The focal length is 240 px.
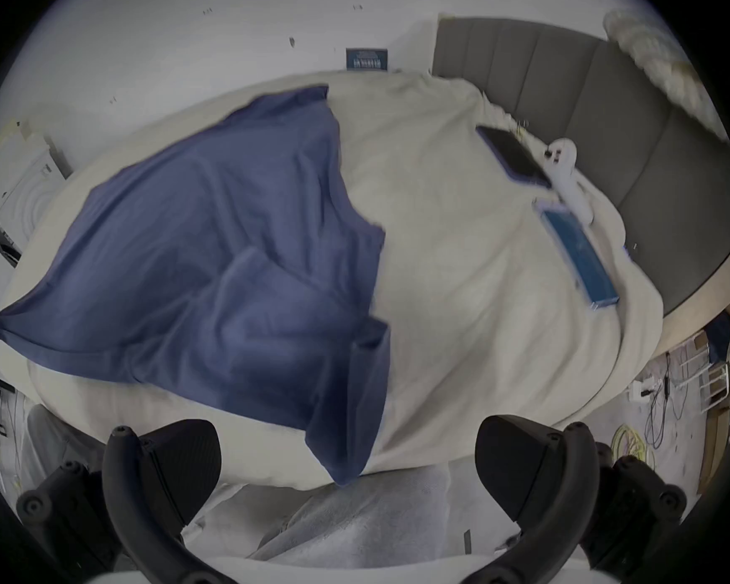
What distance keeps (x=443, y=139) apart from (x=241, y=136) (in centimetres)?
33.0

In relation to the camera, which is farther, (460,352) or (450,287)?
(450,287)

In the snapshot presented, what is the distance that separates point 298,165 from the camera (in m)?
0.254

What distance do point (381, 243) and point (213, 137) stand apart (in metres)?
0.414

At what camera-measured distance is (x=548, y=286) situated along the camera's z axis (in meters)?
0.181

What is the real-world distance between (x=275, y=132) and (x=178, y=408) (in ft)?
1.299

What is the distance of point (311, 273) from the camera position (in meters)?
0.183

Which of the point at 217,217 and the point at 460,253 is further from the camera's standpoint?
the point at 217,217

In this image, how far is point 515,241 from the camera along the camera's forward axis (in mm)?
206

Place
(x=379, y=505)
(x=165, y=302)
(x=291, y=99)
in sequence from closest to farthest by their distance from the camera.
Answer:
(x=379, y=505) → (x=165, y=302) → (x=291, y=99)

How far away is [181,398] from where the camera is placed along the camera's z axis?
130 millimetres

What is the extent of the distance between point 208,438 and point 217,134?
1.638 ft

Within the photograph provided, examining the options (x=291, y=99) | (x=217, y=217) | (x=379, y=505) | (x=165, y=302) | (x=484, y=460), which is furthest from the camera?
(x=291, y=99)

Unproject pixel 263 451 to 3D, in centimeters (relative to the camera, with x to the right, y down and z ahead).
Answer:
(-6.9, 10.9, 12.9)

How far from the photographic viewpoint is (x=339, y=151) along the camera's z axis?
261 mm

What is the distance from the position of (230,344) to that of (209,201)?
19.1cm

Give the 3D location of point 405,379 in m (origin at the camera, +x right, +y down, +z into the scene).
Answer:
(0.027, 0.057, 0.146)

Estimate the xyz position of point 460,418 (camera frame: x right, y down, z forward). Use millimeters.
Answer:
(63, 80, 131)

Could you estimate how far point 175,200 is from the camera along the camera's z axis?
0.238 meters

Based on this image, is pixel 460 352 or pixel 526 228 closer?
pixel 460 352

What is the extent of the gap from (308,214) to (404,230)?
0.091 meters

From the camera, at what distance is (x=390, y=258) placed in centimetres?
19.1

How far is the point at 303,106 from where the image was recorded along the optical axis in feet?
1.141
